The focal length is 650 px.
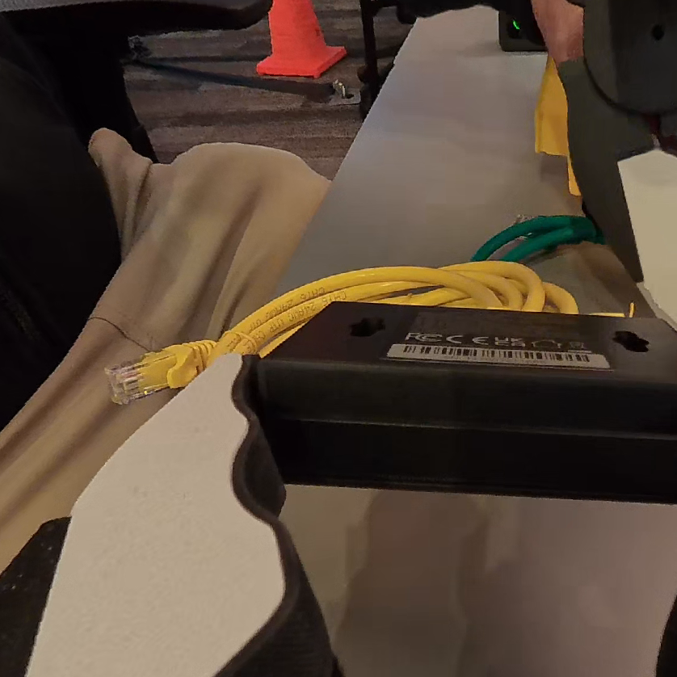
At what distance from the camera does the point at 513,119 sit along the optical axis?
476mm

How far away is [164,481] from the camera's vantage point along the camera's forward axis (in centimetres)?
9.6

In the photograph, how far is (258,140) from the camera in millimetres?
2333

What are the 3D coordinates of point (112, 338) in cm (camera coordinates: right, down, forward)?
(-9.9, 0.4, 34.3)

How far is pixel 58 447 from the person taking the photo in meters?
0.302

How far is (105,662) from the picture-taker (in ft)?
0.231

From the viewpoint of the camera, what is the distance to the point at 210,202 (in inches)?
16.77

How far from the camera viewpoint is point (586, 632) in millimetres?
169

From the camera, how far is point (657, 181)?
0.193 m

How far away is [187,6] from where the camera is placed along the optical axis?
50.0cm
